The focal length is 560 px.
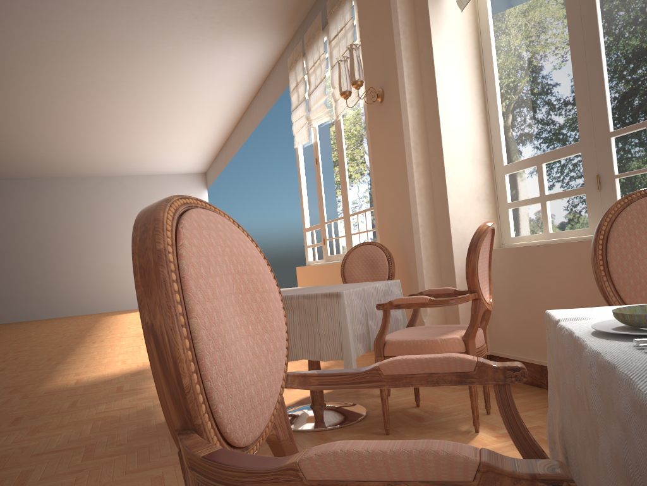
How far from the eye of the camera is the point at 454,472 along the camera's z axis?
51cm

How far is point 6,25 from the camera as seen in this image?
264 inches

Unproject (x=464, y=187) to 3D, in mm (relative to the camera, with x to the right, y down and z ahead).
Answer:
(899, -396, 3568)

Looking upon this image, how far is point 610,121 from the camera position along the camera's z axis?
2737mm

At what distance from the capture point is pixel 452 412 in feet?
9.29

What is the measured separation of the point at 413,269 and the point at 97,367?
138 inches

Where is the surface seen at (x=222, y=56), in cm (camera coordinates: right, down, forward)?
(-150, -286, 827)

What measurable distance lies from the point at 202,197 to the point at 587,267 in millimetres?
15688

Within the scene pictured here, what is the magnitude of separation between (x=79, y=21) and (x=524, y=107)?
5734 millimetres

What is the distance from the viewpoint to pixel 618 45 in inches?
105

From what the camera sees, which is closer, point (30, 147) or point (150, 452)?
point (150, 452)

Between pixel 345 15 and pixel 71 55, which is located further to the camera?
pixel 71 55

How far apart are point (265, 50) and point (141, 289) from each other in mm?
8113

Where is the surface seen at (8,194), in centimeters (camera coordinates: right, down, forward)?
(-887, -155, 1578)

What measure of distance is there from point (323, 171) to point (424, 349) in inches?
180

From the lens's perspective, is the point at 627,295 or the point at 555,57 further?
the point at 555,57

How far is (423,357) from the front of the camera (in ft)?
3.27

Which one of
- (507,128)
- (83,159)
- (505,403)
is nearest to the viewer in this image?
(505,403)

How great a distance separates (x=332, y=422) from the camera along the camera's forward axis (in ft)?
9.13

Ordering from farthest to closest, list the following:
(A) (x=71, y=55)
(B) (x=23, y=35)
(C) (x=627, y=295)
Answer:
(A) (x=71, y=55) → (B) (x=23, y=35) → (C) (x=627, y=295)

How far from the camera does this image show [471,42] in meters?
3.64

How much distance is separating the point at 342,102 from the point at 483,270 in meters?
3.70

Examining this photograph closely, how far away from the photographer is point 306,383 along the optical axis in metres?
1.02
